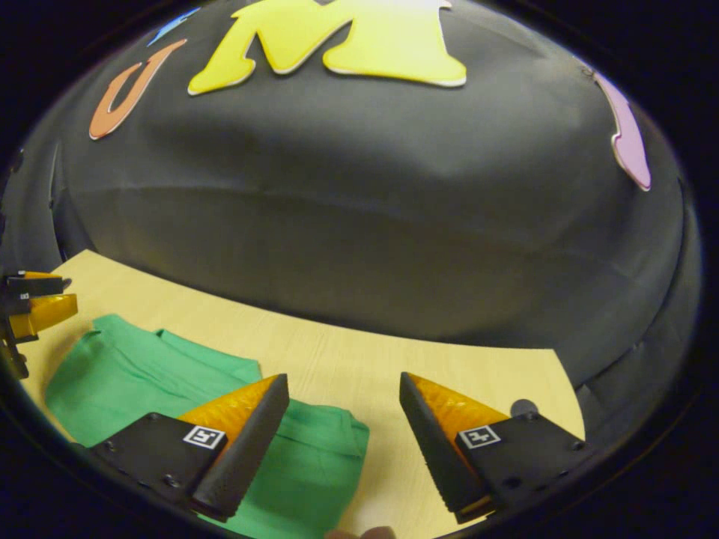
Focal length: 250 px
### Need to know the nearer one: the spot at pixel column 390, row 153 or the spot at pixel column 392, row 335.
spot at pixel column 390, row 153

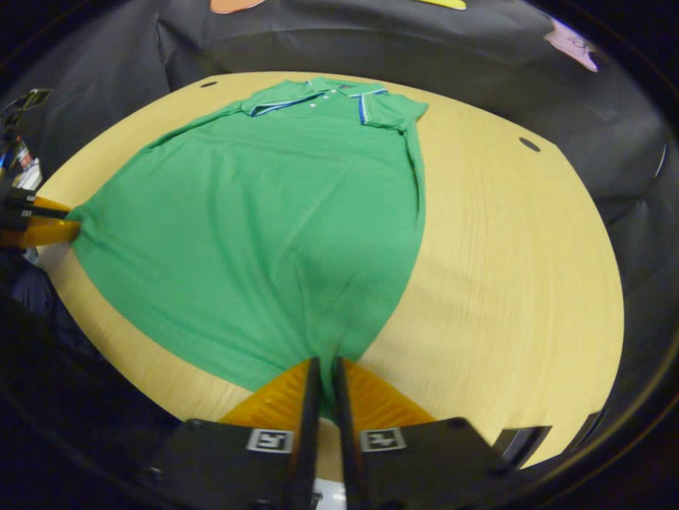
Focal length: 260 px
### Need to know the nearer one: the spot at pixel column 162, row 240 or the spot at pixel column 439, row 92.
spot at pixel column 162, row 240

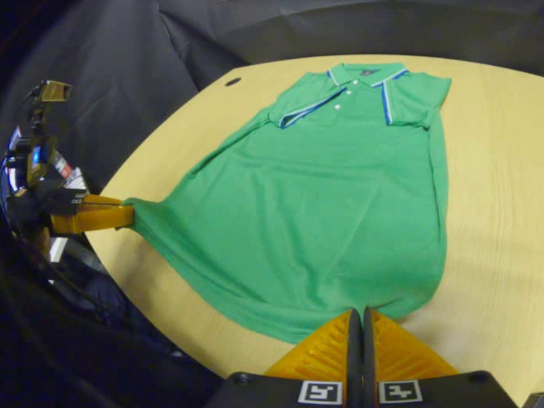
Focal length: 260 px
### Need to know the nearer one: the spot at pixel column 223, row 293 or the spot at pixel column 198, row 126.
spot at pixel column 223, row 293

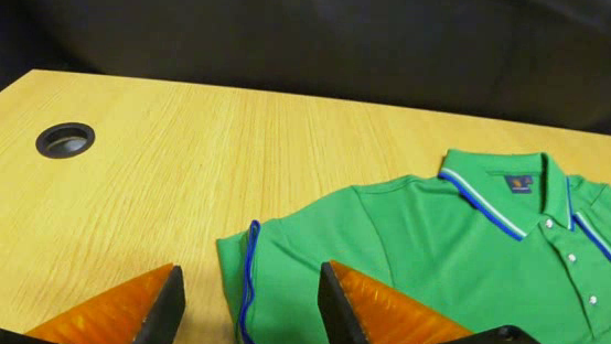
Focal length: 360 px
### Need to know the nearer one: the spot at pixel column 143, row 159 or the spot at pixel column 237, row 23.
spot at pixel column 143, row 159

